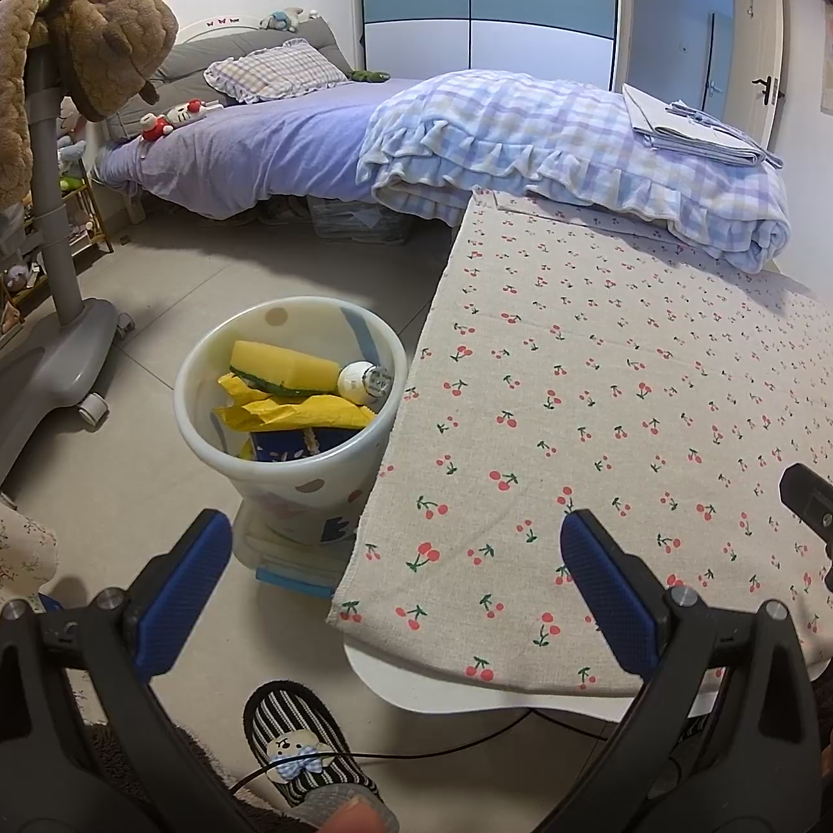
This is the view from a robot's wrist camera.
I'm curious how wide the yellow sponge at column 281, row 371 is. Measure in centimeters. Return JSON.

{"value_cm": 3.7}

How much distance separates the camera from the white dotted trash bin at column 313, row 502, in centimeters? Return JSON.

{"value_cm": 28.4}

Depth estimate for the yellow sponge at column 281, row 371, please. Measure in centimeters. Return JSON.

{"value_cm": 30.1}

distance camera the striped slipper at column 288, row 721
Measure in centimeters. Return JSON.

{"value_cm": 31.8}

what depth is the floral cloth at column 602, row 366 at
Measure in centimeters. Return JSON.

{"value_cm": 28.6}

